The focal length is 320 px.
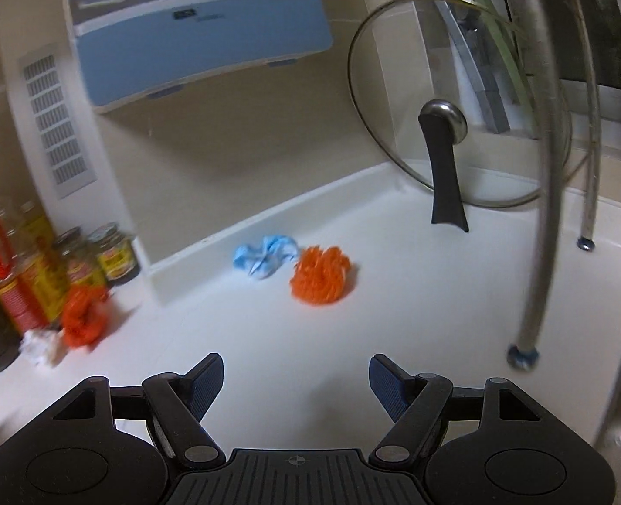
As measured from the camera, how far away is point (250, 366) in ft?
0.915

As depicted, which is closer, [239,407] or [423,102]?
[239,407]

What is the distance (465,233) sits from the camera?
41.1 centimetres

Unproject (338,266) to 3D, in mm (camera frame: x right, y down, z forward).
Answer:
(29, 14, 335)

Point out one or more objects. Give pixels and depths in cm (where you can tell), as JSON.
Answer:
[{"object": "steel tap pipe", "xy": [541, 223], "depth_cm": 16.4}, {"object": "glass pot lid", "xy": [449, 110]}, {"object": "crumpled blue scrap", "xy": [264, 257], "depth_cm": 40.9}, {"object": "orange wad", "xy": [321, 274], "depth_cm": 32.9}]

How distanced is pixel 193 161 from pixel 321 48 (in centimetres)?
22.0

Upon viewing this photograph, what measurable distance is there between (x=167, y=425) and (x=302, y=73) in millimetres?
483

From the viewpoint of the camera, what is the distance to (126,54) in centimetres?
24.0

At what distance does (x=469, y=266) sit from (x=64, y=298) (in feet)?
1.989

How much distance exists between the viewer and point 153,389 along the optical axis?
0.258 feet

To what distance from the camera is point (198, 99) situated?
363 millimetres

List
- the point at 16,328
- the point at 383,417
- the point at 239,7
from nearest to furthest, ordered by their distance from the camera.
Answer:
the point at 383,417
the point at 239,7
the point at 16,328

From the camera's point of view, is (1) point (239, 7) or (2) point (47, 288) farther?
(2) point (47, 288)

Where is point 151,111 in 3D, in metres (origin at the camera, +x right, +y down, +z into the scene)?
(-0.187, -0.173, 0.335)

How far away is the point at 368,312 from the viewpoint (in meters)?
0.315

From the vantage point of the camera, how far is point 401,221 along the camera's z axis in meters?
0.478

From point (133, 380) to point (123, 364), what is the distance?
0.037 metres

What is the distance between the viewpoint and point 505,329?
0.817 ft
